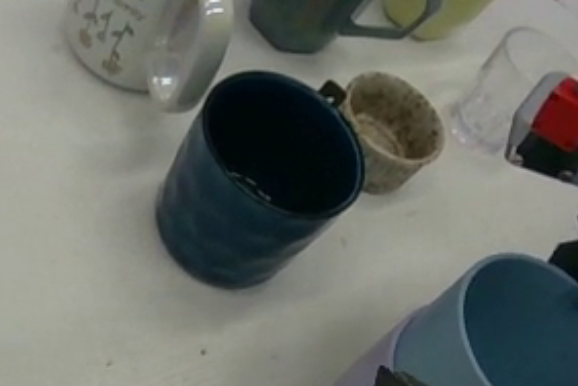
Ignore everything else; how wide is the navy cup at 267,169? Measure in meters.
around 0.080 m
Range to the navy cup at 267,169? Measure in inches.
around 18.2 in
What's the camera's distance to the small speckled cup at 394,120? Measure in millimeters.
around 536 mm
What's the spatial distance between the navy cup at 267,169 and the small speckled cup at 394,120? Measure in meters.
around 0.128 m
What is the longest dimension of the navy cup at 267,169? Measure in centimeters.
around 11.4 cm
